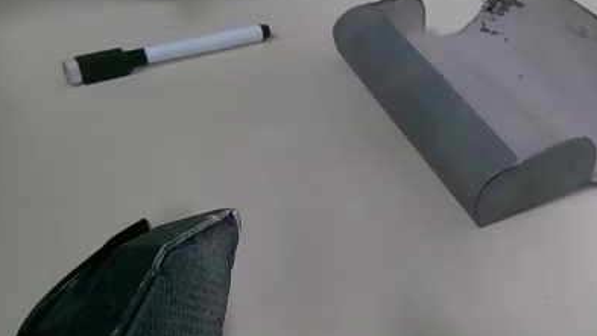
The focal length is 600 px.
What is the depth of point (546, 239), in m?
0.22
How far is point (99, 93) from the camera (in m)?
0.28
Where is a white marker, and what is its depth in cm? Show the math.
Pixel: (93, 67)
Edge pixels: (66, 73), (270, 32)
Size in the image = sqrt((270 - 66)^2 + (73 - 32)^2) = 208 px
Actual size ≈ 10.2 cm
Distance from the camera = focal length * actual size / size in the image = 600 * 10.2 / 208 = 29.4 cm
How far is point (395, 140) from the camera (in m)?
0.26
